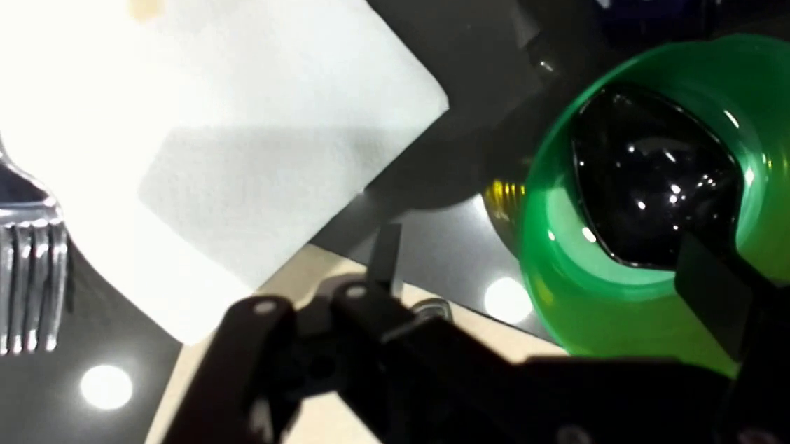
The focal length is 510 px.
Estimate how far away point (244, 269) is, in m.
0.215
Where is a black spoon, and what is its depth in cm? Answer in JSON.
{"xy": [655, 178], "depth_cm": 17.9}
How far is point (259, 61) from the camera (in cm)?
19.4
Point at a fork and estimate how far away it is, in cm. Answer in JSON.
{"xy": [28, 269], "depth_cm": 21.0}
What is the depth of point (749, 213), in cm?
20.7
